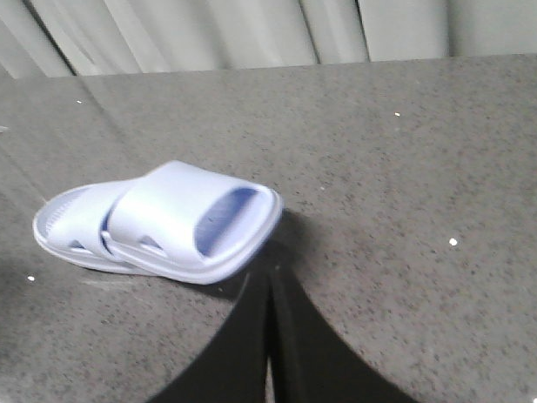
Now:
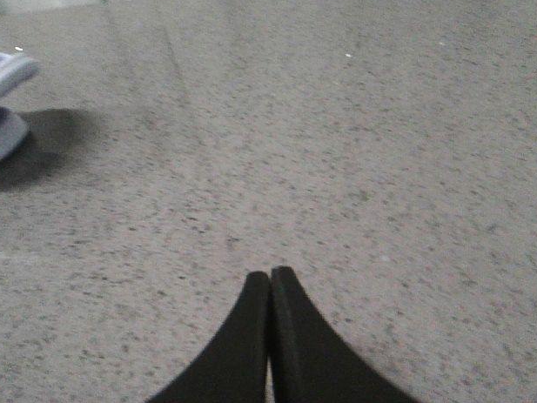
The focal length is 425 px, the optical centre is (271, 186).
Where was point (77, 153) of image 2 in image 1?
[300, 273]
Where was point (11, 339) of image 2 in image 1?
out of view
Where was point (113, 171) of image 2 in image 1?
[334, 308]
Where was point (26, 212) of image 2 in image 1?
hidden
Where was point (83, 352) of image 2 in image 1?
out of view
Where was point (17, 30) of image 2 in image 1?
[241, 92]
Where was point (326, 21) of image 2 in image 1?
out of view
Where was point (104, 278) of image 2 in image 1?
out of view
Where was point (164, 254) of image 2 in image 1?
out of view
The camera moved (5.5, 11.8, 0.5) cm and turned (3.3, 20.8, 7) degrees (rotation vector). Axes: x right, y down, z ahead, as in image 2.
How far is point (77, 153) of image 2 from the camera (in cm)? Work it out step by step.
In image 1: (300, 273)
Lens distortion: small
Corrected for the turn = (300, 273) rotated by (-3.3, -20.8, -7) degrees = (154, 308)
Disparity in y = 308 - 153 = 155 px
Pixels from centre = 308 - 186 = 122 px
Depth = (focal length * move down - pixels from centre * move ahead) / disparity = (425 * 11.8 - 122 * 0.5) / 155 = (5015 - 61) / 155 = 4954 / 155 = 32.0 cm
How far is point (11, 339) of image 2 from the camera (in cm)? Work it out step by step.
In image 1: out of view, so can't triangulate
Depth ≈ 21.3 cm
